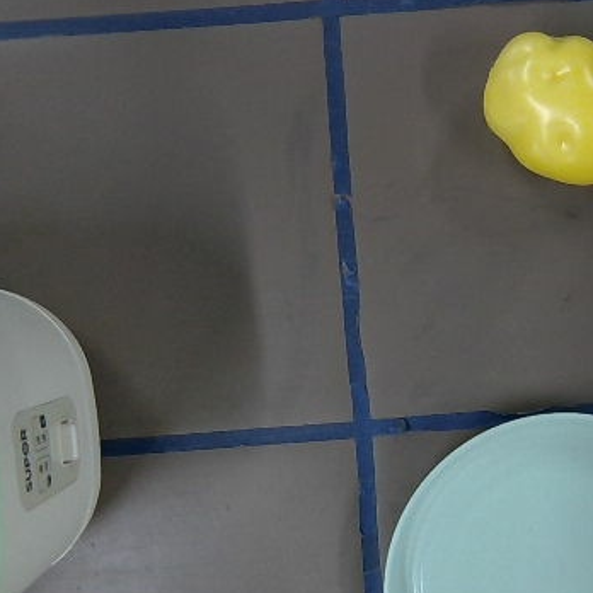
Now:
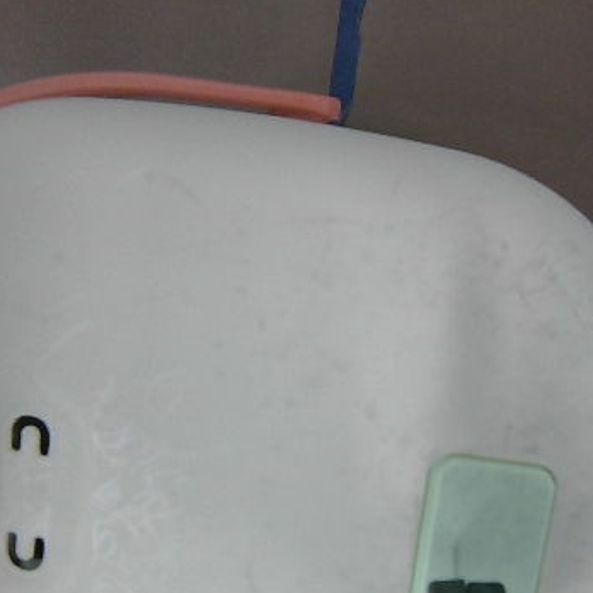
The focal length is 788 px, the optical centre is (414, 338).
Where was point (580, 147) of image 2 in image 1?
[94, 249]
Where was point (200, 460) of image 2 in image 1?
out of view
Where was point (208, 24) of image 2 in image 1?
out of view
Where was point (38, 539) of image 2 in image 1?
out of view
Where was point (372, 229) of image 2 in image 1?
out of view
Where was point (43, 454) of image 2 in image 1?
out of view
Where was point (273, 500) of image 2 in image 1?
out of view
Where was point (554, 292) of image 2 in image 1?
out of view
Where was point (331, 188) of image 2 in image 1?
out of view
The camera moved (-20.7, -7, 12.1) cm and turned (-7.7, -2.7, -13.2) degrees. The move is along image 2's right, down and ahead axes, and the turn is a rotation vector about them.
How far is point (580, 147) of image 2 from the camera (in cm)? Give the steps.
Same point in image 1: (94, 249)
Lens distortion: small
Without the rotation = (94, 249) rotated by (7.7, 2.7, 13.2) degrees = (168, 75)
Parallax in x = 168 - 580 = -412 px
Pixels from centre = 168 - 414 = -246 px
Depth = (focal length * move right - pixels from centre * move ahead) / parallax = (788 * (-20.7) - (-246) * 12.1) / (-412) = (-16311.6 - (-2976.6)) / (-412) = -13335 / (-412) = 32.4 cm
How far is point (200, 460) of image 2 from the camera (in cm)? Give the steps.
Same point in image 1: out of view, so can't triangulate
Depth ~ 15.7 cm
